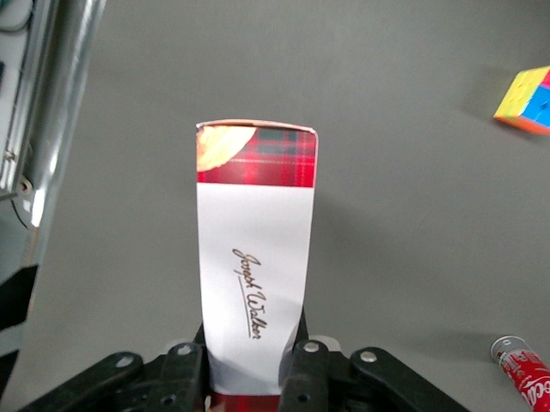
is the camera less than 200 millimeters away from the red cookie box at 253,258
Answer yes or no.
Yes
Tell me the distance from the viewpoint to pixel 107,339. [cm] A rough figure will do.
About 58 centimeters
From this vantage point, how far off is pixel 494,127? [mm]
About 417 millimeters
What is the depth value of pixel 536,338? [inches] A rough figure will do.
About 19 inches
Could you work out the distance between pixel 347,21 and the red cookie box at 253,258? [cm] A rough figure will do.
About 38 centimeters
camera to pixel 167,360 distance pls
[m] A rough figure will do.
About 0.11 meters
